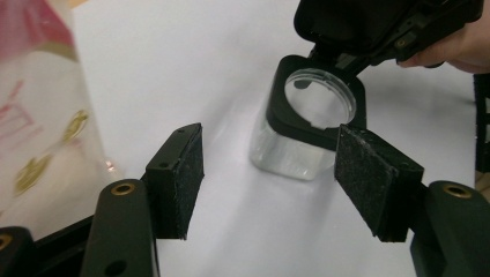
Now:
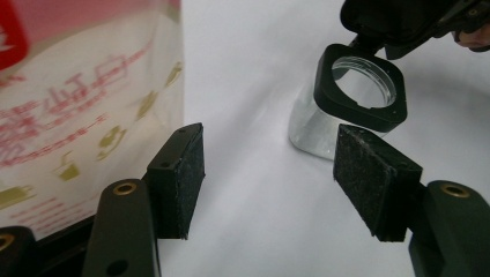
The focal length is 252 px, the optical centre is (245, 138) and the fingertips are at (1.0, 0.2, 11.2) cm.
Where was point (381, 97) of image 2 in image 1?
[343, 111]
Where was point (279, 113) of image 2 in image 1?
[240, 129]
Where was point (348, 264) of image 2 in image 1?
out of view
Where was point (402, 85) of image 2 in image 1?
[363, 99]
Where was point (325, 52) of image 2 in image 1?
[279, 65]
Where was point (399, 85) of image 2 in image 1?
[359, 99]
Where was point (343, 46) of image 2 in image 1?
[301, 58]
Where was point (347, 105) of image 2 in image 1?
[299, 126]
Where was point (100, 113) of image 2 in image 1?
out of view
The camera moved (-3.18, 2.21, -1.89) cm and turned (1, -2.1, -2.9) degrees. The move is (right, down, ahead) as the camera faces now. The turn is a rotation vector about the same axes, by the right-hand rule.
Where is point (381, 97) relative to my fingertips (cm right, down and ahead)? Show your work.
In image 1: (343, 111)
Lens distortion: small
Corrected for the turn = (343, 111) rotated by (-1, 2.1, 2.9) degrees = (355, 120)
Parallax in x = 355 − 381 = -26 px
Pixels from centre = 355 − 245 = 110 px
Depth = (focal length × move right − pixels from centre × move ahead) / parallax = (252 × (-3.18) − 110 × (-1.89)) / (-26) = (-801.36 − (-207.9)) / (-26) = -593.46 / (-26) = 22.8 cm
Right of the camera ≈ 12.5 cm
Down from the camera ≈ -3.8 cm
From the fingertips = (right, down, depth) − fingertips = (12.5, -3.8, 22.8) − (1.0, 0.2, 11.2) = (11.5, -4.0, 11.6) cm
Between the fingers? no
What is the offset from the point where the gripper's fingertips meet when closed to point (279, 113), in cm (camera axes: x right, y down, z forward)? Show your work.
In image 1: (240, 129)
Lens distortion: small
Corrected for the turn = (240, 129) rotated by (-1, 2.1, 2.9) degrees = (250, 133)
Parallax in x = 250 − 279 = -29 px
Pixels from centre = 250 − 245 = 5 px
Depth = (focal length × move right − pixels from centre × move ahead) / parallax = (252 × (-3.18) − 5 × (-1.89)) / (-29) = (-801.36 − (-9.45)) / (-29) = -791.91 / (-29) = 27.3 cm
Right of the camera = (x − centre x) × depth / focal length = (279 − 245) × 27.3 / 252 = 3.7 cm
Down from the camera = (y − centre y) × depth / focal length = (113 − 138) × 27.3 / 252 = -2.7 cm
From the fingertips = (right, down, depth) − fingertips = (3.7, -2.7, 27.3) − (1.0, 0.2, 11.2) = (2.7, -2.9, 16.1) cm
Between the fingers? no
